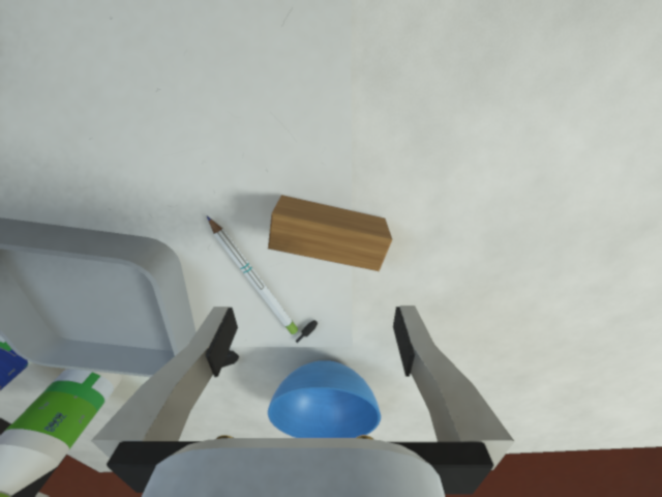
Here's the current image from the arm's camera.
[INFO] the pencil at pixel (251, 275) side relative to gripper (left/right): Left
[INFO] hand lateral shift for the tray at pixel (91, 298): Left 9.4 in
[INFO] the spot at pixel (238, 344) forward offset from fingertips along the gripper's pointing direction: 4.2 in
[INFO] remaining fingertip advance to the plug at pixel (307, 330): 3.7 in
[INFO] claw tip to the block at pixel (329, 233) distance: 2.5 in
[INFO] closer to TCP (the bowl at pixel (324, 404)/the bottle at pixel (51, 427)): The bowl
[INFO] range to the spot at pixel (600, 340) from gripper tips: 13.6 in
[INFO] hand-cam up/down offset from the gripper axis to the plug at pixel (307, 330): Down 4.7 in
